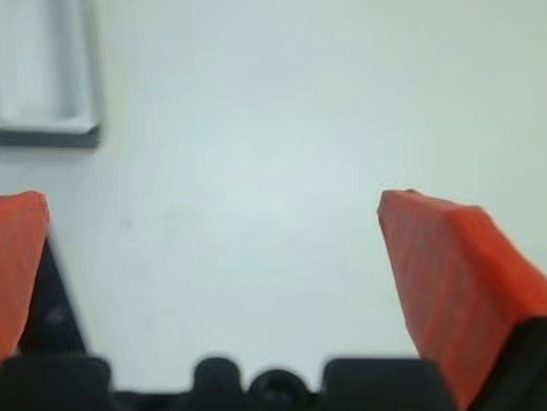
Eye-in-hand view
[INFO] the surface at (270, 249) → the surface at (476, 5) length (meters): 0.279
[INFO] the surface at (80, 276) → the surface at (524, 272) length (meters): 0.177
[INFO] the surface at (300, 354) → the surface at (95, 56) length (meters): 0.180
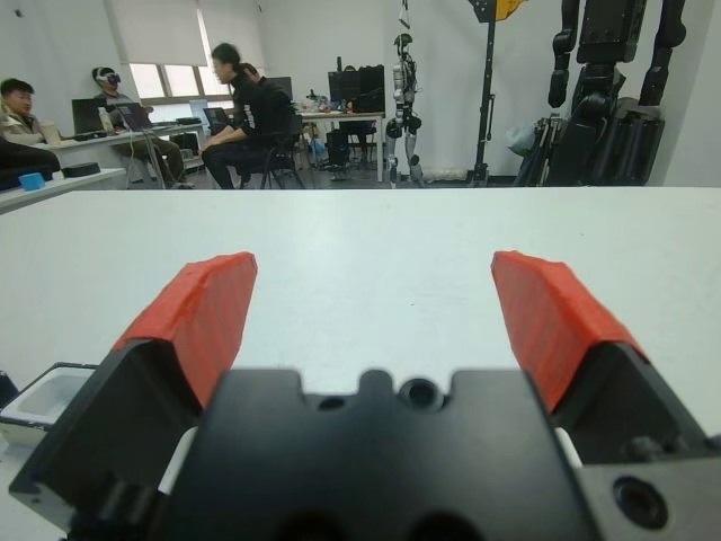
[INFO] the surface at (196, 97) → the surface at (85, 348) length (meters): 3.894
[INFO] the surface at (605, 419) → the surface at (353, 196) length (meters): 0.601
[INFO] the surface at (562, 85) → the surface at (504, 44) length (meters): 1.088
